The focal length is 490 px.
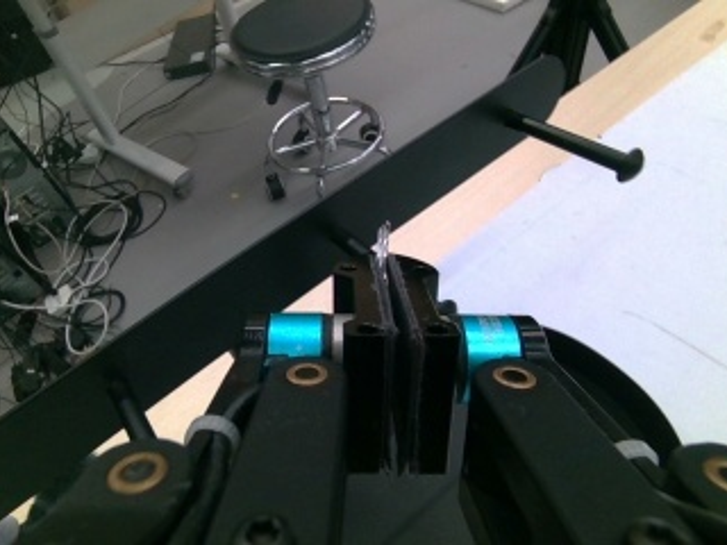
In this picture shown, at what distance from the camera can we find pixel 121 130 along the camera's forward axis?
174.5cm

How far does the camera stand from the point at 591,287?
1.074 ft

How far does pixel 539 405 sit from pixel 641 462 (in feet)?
0.046

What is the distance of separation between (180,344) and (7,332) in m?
1.325

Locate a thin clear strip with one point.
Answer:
[380, 241]

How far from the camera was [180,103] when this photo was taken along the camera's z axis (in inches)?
71.14

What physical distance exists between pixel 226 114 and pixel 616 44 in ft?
3.978

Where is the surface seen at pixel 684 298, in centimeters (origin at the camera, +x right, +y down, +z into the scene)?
(19.8, 1.6, 31.4)

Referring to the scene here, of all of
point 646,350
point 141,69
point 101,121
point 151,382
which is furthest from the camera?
point 141,69

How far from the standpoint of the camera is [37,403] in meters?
0.100

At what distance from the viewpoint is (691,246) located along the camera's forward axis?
13.30 inches

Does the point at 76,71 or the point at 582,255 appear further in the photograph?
the point at 76,71

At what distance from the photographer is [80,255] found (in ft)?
4.437

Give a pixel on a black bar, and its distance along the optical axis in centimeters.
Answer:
(228, 307), 12.1 centimeters

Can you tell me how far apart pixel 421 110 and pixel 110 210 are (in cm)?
101.7

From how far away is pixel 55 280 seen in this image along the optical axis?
1294 millimetres

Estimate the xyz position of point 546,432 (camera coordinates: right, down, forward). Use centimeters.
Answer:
(2.2, 2.0, 6.2)

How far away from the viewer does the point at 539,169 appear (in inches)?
16.71

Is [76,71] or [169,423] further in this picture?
[76,71]
